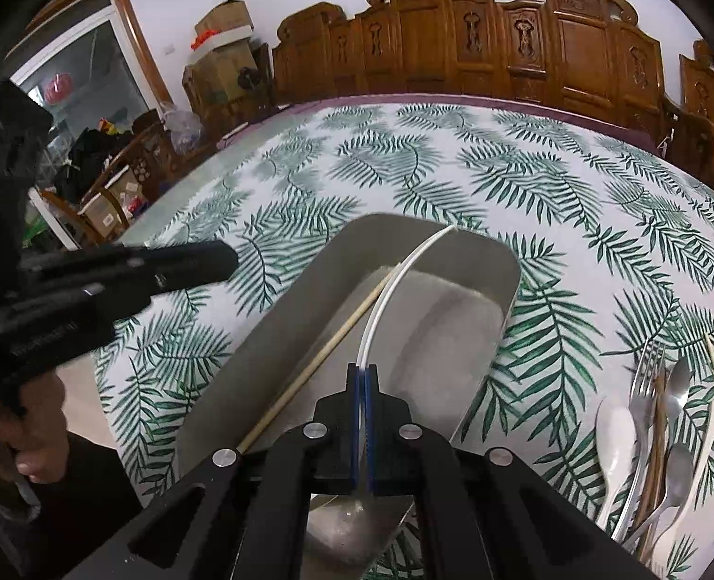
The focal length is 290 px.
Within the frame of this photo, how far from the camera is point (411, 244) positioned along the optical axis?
0.206 metres

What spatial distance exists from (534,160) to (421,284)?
0.271m

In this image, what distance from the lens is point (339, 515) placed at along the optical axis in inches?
4.96

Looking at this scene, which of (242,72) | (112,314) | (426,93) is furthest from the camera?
(242,72)

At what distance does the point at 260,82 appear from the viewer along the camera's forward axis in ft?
4.636

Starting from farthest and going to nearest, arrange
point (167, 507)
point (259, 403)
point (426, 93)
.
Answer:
point (426, 93)
point (259, 403)
point (167, 507)

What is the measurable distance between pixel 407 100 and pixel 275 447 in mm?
1278

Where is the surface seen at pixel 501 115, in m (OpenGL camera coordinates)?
(0.281, 0.348, -0.441)

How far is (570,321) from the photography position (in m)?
0.164

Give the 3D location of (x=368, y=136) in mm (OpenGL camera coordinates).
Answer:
(19, 274, -463)

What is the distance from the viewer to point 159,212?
0.566 m

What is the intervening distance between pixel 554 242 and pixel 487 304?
0.104m

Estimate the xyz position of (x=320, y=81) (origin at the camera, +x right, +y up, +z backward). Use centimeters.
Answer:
(-21.4, 120.7, -134.7)

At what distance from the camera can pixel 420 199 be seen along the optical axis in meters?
0.295

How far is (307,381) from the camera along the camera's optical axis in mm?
187

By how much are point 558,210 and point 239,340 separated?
333 mm

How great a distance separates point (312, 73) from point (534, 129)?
1487mm

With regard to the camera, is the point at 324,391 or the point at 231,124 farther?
the point at 231,124

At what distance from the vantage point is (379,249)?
22.1 centimetres

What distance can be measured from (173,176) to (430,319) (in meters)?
1.476

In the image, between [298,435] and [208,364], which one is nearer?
[298,435]

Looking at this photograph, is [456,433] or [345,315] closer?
[456,433]

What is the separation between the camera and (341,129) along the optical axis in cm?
53.2
